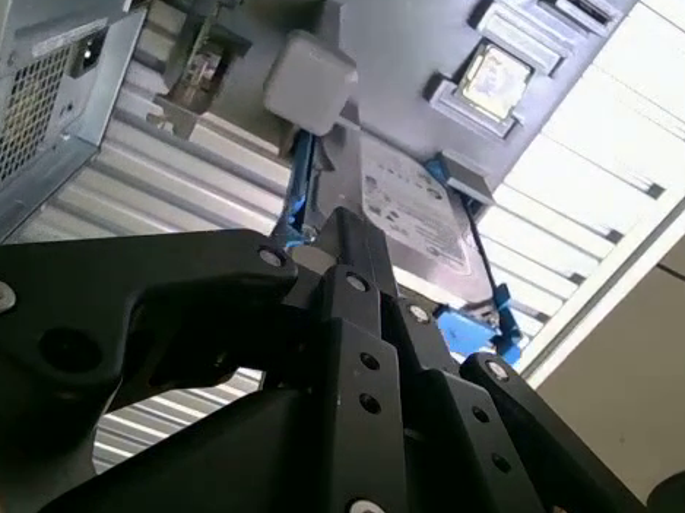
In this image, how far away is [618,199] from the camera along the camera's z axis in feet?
1.282

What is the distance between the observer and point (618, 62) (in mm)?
344

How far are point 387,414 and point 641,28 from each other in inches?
13.38

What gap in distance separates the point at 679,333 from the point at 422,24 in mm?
1486

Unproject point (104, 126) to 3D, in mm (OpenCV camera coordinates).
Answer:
(-147, -80, 353)

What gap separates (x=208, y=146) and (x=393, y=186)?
133 mm

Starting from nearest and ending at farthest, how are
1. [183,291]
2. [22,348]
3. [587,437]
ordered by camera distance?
[22,348] → [183,291] → [587,437]

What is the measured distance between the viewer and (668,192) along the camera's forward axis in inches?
15.29

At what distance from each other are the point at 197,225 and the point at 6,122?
0.168 metres

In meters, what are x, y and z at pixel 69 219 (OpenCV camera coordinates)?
(-0.189, -0.025, 0.394)

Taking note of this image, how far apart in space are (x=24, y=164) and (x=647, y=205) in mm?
382

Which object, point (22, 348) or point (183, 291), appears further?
point (183, 291)

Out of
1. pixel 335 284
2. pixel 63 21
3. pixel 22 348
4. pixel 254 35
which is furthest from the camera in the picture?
pixel 254 35

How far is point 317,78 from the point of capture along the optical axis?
20.5cm

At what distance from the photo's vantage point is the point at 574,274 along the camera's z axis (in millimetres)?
422

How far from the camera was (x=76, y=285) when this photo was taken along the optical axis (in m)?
0.078

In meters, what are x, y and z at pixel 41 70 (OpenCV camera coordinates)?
(-0.133, -0.082, 0.250)

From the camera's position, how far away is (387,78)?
1.118 feet

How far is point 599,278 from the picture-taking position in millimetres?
423

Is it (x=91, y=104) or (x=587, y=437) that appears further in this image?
(x=587, y=437)

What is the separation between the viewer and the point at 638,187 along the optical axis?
389mm

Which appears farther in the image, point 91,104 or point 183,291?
point 91,104

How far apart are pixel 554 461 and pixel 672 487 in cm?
207.6
